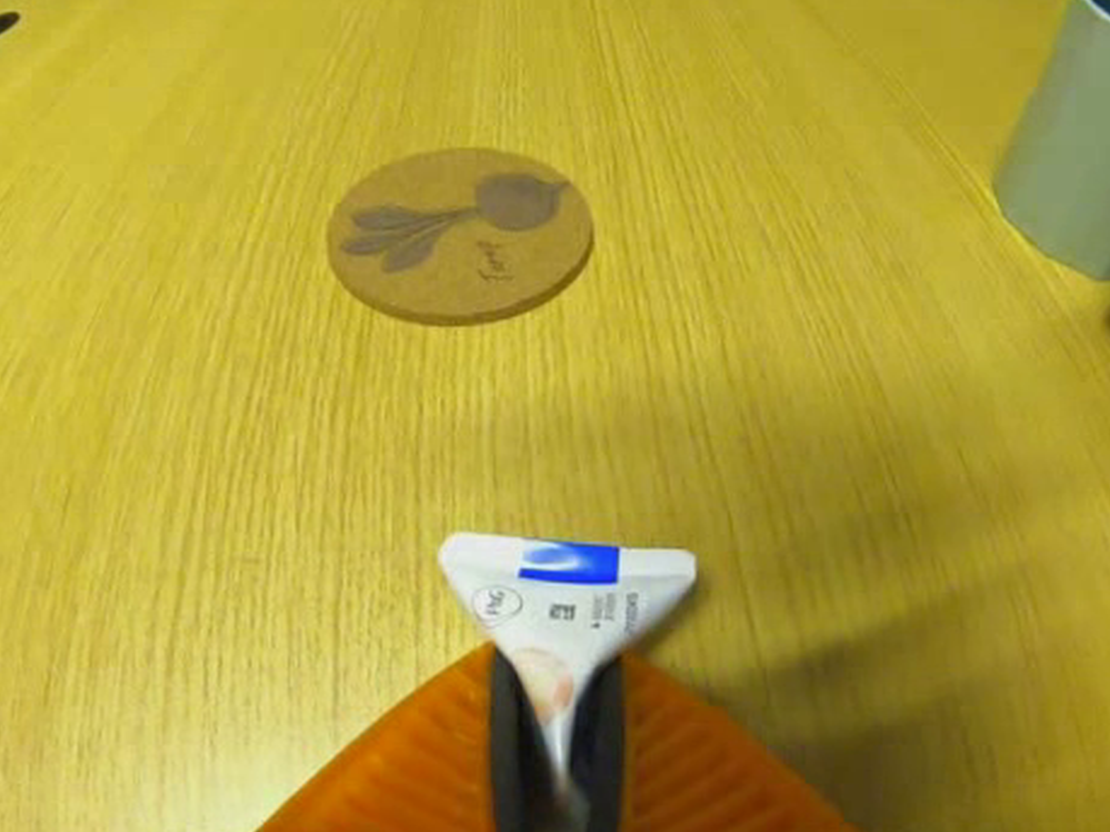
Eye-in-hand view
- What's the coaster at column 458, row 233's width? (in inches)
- 3.4 in, roughly.
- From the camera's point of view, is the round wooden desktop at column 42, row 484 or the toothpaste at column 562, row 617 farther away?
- The round wooden desktop sits farther back.
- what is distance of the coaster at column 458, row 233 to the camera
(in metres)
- Close to 0.243 m.
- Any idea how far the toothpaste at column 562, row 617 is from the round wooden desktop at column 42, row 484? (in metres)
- ~0.151 m
